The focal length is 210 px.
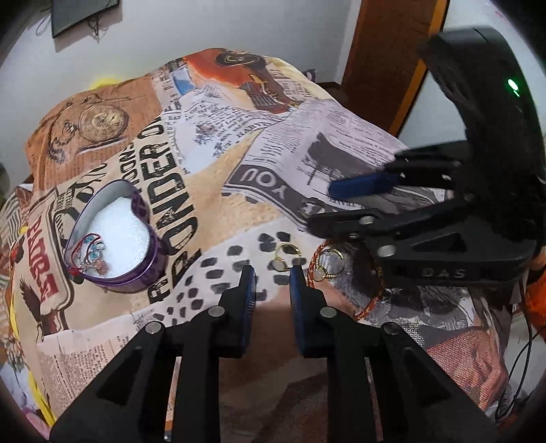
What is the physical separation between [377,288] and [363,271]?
15mm

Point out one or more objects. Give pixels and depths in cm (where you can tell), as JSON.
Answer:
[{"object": "purple heart-shaped tin", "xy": [116, 239], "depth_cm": 14.4}, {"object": "wooden door", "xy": [385, 64], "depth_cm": 124.2}, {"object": "red-gold thread bracelet", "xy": [370, 302]}, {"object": "gold ring", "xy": [285, 257]}]

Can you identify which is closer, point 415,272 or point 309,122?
point 415,272

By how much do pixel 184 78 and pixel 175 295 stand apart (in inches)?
24.52

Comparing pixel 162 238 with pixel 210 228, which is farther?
pixel 162 238

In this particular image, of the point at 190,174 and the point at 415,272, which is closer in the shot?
the point at 415,272

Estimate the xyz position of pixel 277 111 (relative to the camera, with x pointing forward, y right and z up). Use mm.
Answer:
(300, 6, 171)

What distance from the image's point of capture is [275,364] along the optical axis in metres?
0.090

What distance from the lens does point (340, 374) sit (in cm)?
4.6

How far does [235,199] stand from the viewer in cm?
15.7

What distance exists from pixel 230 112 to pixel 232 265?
0.218m

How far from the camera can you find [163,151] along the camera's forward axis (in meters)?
0.222

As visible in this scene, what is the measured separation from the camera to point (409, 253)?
0.075 metres

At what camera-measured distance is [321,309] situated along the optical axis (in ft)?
0.255

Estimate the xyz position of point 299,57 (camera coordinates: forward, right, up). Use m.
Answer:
(1.377, 0.216, 1.381)

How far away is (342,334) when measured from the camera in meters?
0.063

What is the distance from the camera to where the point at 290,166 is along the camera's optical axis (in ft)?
0.618

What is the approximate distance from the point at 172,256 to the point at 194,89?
337 mm
